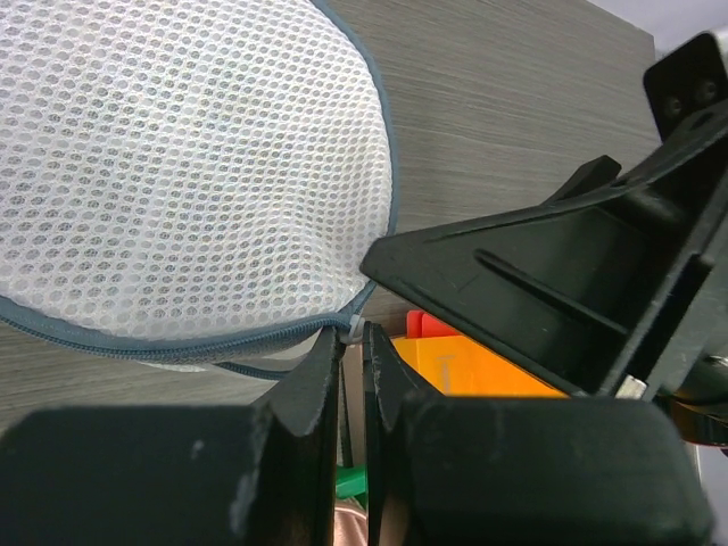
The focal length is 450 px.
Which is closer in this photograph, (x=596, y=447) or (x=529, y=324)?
(x=596, y=447)

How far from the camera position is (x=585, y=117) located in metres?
0.502

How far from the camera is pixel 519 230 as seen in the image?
0.464 ft

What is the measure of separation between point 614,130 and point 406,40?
315mm

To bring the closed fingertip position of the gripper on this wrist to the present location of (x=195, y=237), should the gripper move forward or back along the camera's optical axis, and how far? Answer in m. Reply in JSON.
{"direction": "back", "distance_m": 0.018}

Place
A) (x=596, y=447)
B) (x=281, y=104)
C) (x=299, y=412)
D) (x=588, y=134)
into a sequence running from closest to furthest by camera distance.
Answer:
(x=596, y=447) → (x=299, y=412) → (x=281, y=104) → (x=588, y=134)

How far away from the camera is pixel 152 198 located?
0.419ft

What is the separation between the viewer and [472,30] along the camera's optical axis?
1.358 ft

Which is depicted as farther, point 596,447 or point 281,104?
point 281,104

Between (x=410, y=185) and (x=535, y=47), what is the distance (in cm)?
24.2

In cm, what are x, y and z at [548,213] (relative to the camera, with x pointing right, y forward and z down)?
(5.8, 14.0, -2.0)

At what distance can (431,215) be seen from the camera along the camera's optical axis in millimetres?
370

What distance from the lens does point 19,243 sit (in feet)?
0.359

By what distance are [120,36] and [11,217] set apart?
0.218 feet

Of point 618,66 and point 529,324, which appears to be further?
point 618,66

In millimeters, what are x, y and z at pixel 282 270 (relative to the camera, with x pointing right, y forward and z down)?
(-25, 137, -2)

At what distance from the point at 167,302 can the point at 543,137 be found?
0.438 meters

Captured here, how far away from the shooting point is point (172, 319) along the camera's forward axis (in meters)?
0.120

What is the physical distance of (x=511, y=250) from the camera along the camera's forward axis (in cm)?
14.1

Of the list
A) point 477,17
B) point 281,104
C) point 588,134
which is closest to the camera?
point 281,104

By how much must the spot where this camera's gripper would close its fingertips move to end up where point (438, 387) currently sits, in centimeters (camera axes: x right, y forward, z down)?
(5.4, 15.7, 5.8)

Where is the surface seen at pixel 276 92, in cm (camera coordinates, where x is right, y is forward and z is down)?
(-3.1, 15.9, -6.5)

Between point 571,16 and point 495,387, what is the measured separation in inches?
17.15

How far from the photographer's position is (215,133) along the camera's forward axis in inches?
5.64

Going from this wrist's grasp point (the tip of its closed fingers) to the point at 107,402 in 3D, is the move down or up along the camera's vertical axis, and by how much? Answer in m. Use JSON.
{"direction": "down", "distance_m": 0.050}

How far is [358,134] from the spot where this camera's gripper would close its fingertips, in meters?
0.075

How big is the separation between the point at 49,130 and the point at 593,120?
0.542m
